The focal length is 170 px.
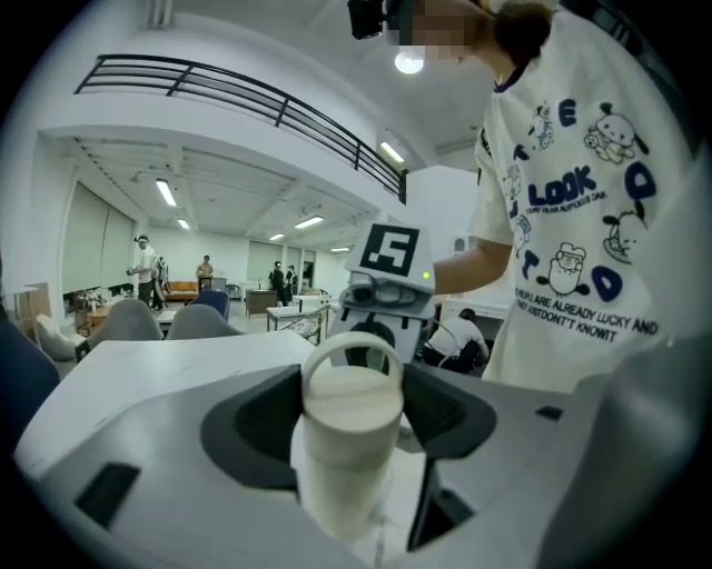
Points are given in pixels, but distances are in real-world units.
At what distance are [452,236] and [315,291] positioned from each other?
4.306 meters

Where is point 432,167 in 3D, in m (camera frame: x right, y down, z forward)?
(1.799, -2.691, 3.152)

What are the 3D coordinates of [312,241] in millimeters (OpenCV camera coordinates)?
(-1397, -1459, 5473)

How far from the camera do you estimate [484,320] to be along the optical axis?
7.667ft

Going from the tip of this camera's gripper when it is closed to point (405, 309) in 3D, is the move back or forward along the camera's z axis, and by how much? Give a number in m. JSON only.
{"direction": "forward", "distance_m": 0.058}

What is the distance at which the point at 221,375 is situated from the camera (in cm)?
29.2

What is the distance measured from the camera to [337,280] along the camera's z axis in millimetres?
5849

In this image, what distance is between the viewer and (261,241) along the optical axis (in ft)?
17.402

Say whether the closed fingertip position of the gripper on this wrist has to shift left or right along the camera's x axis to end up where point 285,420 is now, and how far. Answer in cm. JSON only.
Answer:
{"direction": "left", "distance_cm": 4.3}

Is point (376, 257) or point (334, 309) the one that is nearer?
point (376, 257)

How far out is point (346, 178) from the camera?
2.361 meters

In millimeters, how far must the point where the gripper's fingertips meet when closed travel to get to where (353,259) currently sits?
106

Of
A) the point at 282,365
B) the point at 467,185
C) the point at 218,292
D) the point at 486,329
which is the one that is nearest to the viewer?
the point at 282,365

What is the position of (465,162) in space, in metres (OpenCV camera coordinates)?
(2.767, -3.018, 3.123)

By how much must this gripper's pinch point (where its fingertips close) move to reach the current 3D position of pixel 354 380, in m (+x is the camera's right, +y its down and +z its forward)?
(-0.007, -0.001, -0.027)

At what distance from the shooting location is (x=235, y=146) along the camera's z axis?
1287 mm

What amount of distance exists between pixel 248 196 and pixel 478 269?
3.987 metres

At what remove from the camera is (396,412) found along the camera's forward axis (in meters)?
0.071

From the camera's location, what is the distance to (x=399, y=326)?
0.164 meters

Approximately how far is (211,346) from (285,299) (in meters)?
4.321

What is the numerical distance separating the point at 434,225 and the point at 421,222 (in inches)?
12.14

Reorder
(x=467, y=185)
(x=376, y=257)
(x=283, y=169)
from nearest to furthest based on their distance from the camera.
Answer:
(x=376, y=257), (x=283, y=169), (x=467, y=185)

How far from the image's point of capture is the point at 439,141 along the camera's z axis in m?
3.365

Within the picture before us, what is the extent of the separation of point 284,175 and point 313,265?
11.209 feet

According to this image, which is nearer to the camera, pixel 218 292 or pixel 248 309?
pixel 218 292

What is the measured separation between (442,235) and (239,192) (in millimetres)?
4160

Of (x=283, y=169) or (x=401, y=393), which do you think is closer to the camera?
(x=401, y=393)
